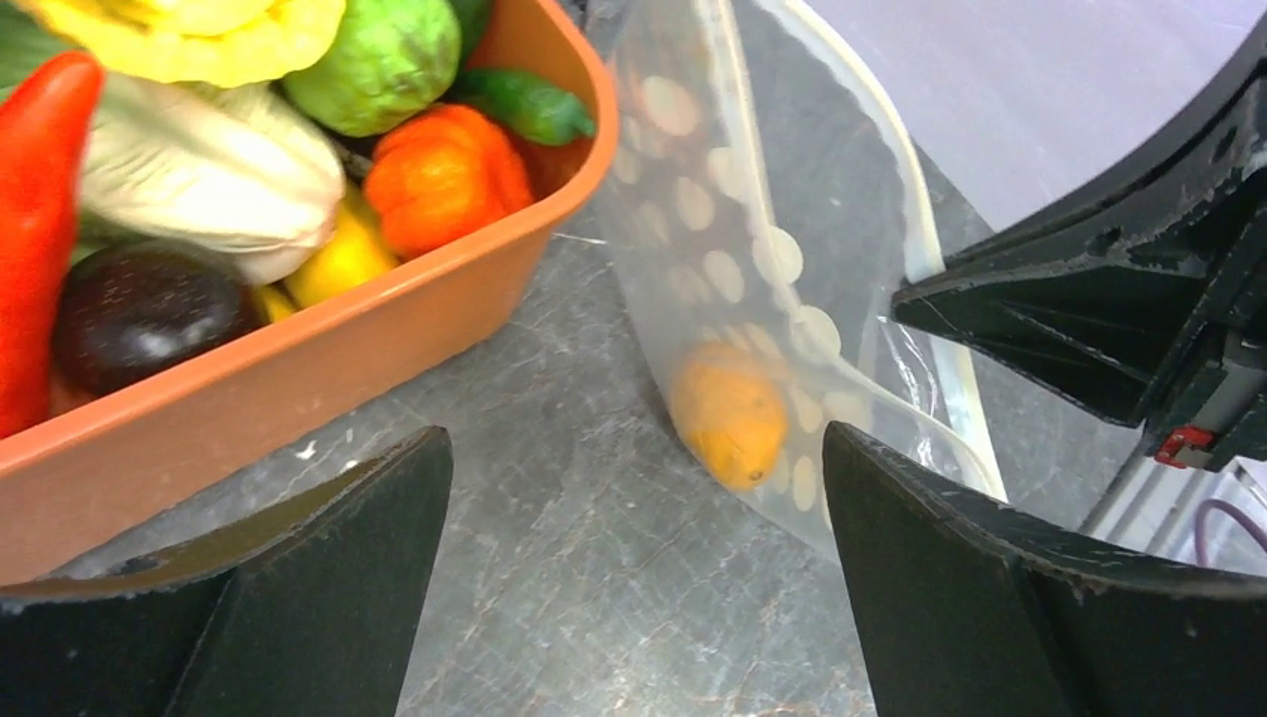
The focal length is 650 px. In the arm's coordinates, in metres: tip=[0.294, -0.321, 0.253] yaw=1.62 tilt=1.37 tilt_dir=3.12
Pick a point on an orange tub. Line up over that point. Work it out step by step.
Orange tub: at (103, 466)
Going straight down, the gripper lands at: (505, 586)
Error right in the image ≈ -0.153 m
Error up in the image ≈ 0.018 m
Image right, in the arm's axes = (cos(yaw), sin(yaw)) = (cos(1.62), sin(1.62)) = (-0.049, 0.999)
Image up, in the arm's axes = (-sin(yaw), cos(yaw)) = (-0.999, -0.049)
Move = error right * image right + error up * image up = -0.153 * (-0.049, 0.999) + 0.018 * (-0.999, -0.049) = (-0.010, -0.154) m
Goal = tip + move = (0.294, -0.321) + (-0.010, -0.154) = (0.284, -0.475) m
Distance to move = sqrt((-0.010)^2 + (-0.154)^2) = 0.154 m
Lined up before the move (within 0.02 m)? 0.154 >= 0.02, so no
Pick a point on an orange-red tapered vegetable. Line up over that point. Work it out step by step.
Orange-red tapered vegetable: at (45, 111)
Going straight down, the gripper lands at: (505, 586)
Error right in the image ≈ -0.155 m
Error up in the image ≈ 0.087 m
Image right, in the arm's axes = (cos(yaw), sin(yaw)) = (cos(1.62), sin(1.62)) = (-0.049, 0.999)
Image up, in the arm's axes = (-sin(yaw), cos(yaw)) = (-0.999, -0.049)
Move = error right * image right + error up * image up = -0.155 * (-0.049, 0.999) + 0.087 * (-0.999, -0.049) = (-0.079, -0.159) m
Goal = tip + move = (0.294, -0.321) + (-0.079, -0.159) = (0.215, -0.480) m
Distance to move = sqrt((-0.079)^2 + (-0.159)^2) = 0.178 m
Lined up before the move (within 0.02 m)? 0.178 >= 0.02, so no
